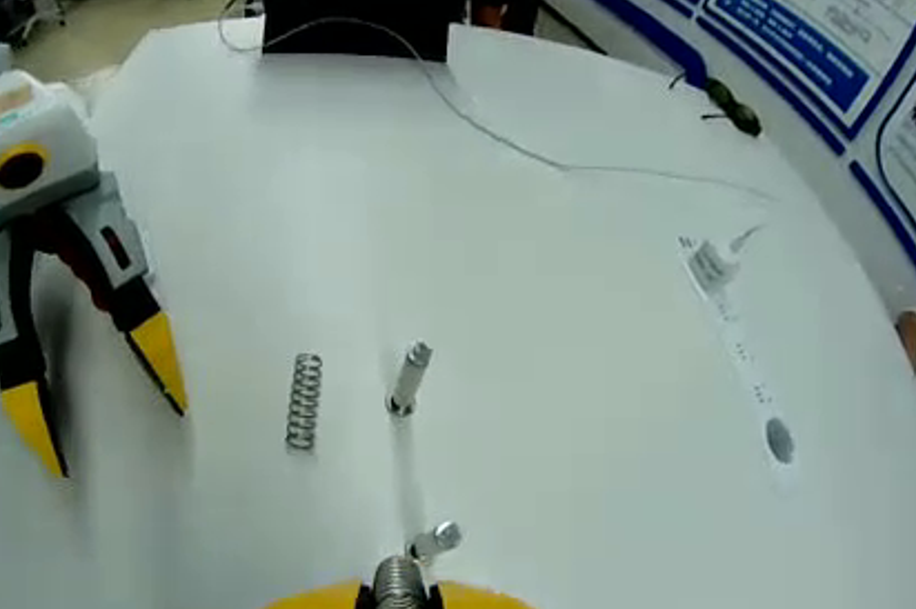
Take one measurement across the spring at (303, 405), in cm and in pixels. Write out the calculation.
Actual size: about 5.3 cm
Endpoints: (299, 450), (309, 355)
Size in the image = sqrt((309 - 299)^2 + (450 - 355)^2) = 96 px
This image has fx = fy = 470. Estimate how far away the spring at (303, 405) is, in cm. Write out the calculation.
Distance = focal length * actual size / size in the image = 470 * 5.3 / 96 = 25.9 cm
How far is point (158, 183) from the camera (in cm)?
32.5
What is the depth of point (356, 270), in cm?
30.8
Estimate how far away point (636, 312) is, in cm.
33.5
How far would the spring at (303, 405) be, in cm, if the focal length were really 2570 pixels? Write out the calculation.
Distance = focal length * actual size / size in the image = 2570 * 5.3 / 96 = 141.9 cm
